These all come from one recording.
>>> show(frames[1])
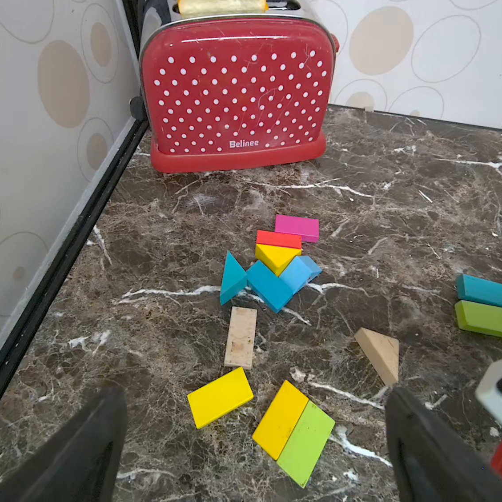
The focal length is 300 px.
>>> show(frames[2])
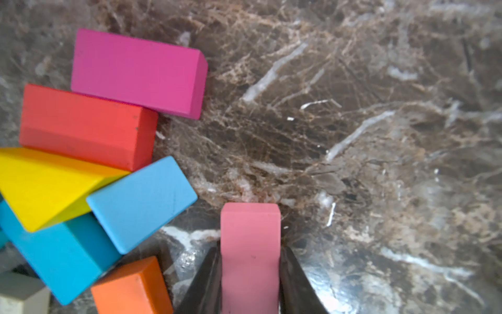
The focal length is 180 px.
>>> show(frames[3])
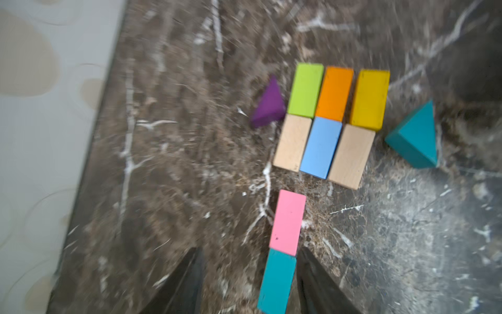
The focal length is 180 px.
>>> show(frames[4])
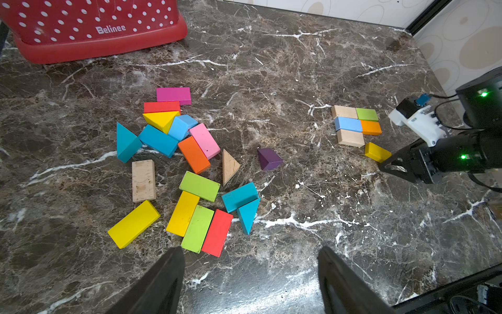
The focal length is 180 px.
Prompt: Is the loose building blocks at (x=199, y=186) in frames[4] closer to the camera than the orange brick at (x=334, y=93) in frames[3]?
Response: No.

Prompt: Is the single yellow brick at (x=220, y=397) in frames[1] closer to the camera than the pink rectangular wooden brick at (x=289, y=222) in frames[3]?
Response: No.

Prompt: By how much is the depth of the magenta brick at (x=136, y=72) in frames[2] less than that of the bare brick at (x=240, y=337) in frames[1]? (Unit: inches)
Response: 9.7 inches.

